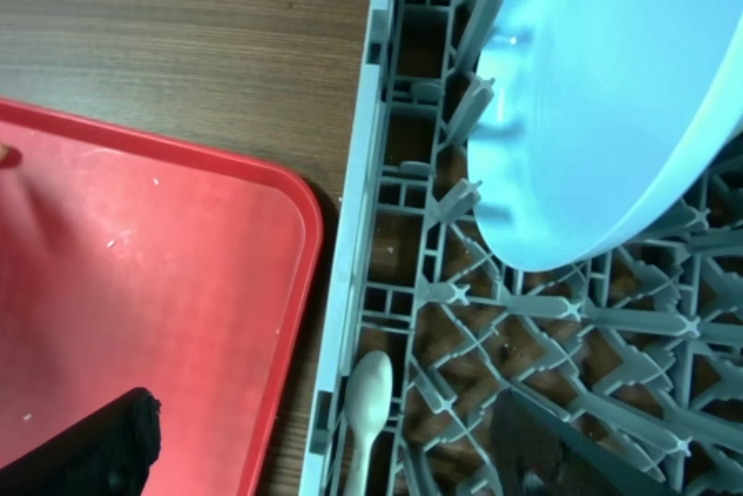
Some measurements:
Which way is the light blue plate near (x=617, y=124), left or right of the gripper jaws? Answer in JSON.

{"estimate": "right"}

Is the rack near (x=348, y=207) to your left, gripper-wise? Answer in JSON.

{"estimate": false}

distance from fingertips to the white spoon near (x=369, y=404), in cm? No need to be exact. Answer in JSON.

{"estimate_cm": 19}

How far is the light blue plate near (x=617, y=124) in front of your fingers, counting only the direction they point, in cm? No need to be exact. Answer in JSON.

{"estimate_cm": 11}

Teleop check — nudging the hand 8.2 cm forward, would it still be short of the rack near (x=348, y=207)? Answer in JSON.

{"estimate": true}

